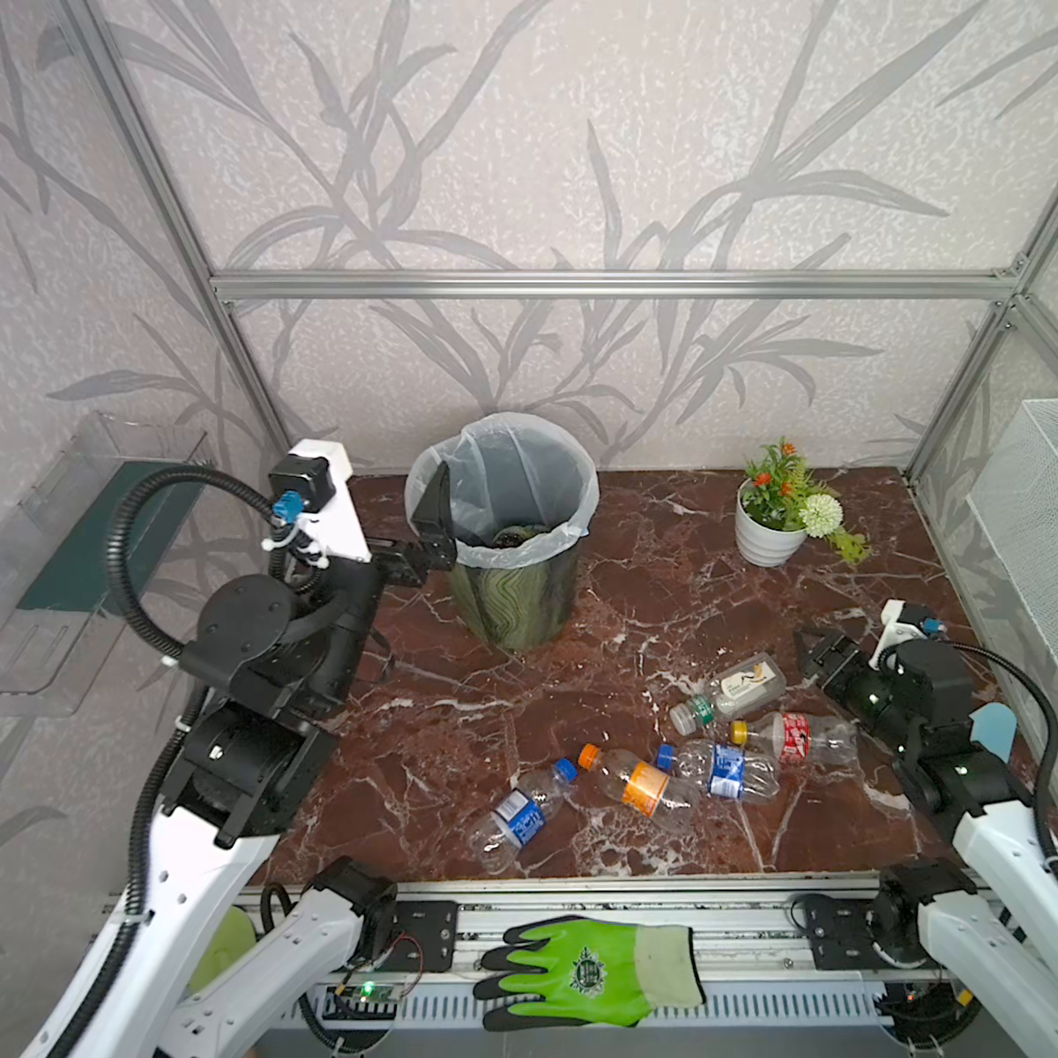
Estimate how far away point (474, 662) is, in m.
0.983
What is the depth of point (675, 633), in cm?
101.5
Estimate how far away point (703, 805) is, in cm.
85.0
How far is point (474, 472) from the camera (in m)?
0.941
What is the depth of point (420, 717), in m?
0.927
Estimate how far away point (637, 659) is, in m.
0.985
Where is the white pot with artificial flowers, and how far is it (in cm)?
(781, 502), 99.5 cm
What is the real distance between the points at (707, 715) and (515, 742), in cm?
26.9
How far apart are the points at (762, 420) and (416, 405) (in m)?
0.627
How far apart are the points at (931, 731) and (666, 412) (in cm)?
71.7
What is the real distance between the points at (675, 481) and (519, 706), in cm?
52.4
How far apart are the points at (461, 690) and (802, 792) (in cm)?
49.1
